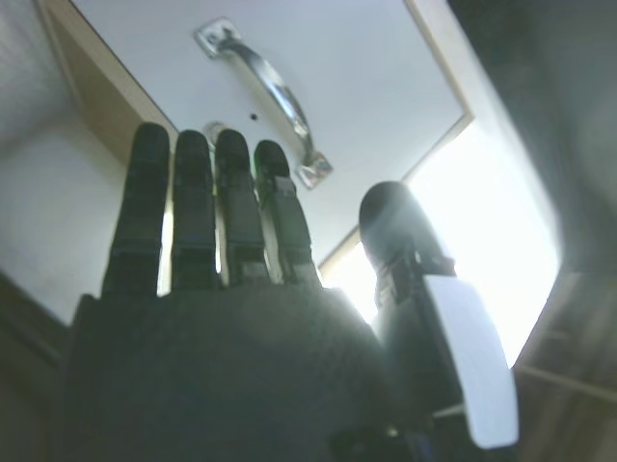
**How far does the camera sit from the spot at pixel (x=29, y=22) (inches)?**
The spot at pixel (x=29, y=22) sits about 7.6 inches away.

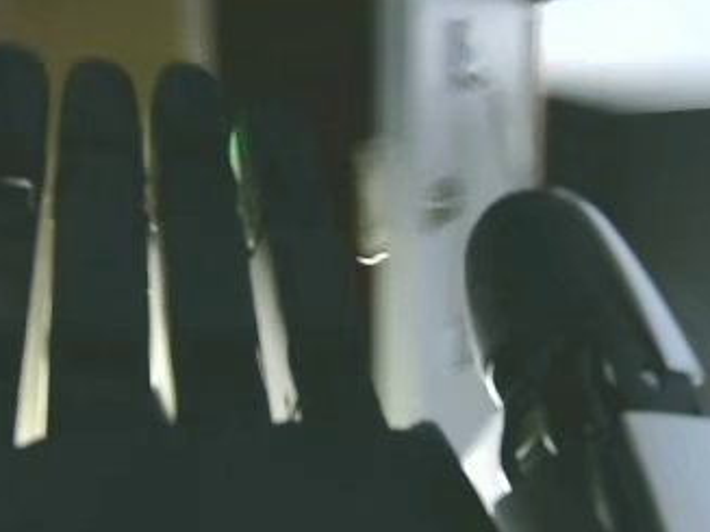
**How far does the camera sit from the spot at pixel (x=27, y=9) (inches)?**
The spot at pixel (x=27, y=9) sits about 11.5 inches away.

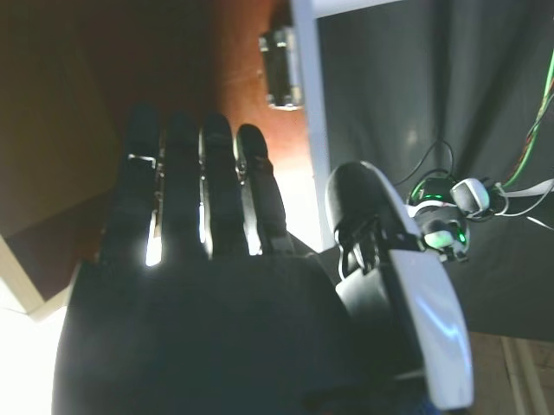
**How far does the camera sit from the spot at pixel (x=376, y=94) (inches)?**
The spot at pixel (x=376, y=94) sits about 29.8 inches away.

